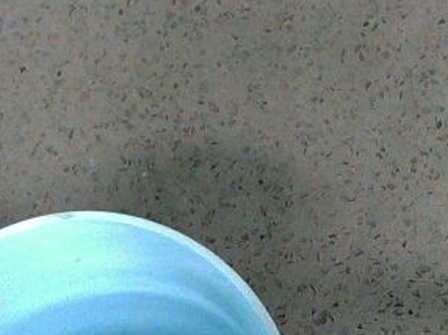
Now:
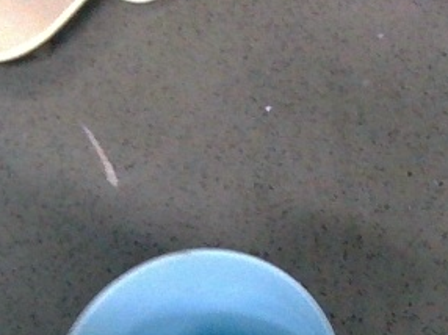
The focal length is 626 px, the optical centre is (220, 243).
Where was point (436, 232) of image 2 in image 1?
[62, 132]
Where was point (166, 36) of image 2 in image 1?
out of view
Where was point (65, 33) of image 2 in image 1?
out of view
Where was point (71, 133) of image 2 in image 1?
out of view
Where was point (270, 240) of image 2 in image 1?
out of view
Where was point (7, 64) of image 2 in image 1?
out of view
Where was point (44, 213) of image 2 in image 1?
out of view
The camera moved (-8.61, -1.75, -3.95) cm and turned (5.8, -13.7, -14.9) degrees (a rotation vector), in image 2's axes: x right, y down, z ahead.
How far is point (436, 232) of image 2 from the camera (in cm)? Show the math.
In image 1: (62, 132)
Lens distortion: small
With the camera's turn undone = (62, 132) rotated by (-5.8, 13.7, 14.9) degrees = (239, 182)
Parallax in x = 239 - 436 = -197 px
Pixels from centre = 239 - 220 = 19 px
Depth = (focal length * move right - pixels from centre * move ahead) / parallax = (626 * (-8.61) - 19 * (-3.95)) / (-197) = (-5389.86 - (-75.05)) / (-197) = -5314.81 / (-197) = 27.0 cm
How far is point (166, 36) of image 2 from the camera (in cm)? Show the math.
In image 1: out of view, so can't triangulate
Depth by eye ≈ 35.1 cm
